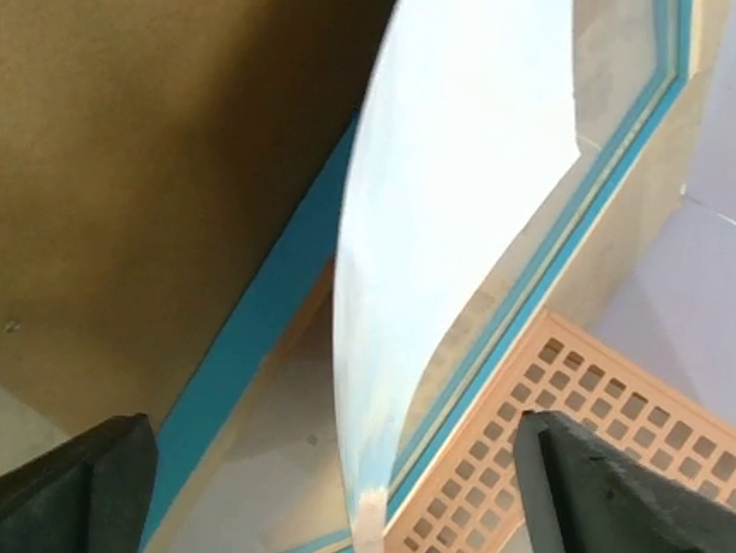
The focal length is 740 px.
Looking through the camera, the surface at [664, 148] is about 27.3 inches away.
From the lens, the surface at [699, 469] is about 22.9 inches away.
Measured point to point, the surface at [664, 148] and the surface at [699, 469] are 11.7 inches apart.
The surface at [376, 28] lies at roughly 9.2 inches from the camera.
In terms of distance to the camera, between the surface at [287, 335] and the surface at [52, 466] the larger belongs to the surface at [287, 335].
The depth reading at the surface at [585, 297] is 31.3 inches.
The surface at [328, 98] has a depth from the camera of 9.2 inches.
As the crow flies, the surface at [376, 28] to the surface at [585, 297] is 24.3 inches.
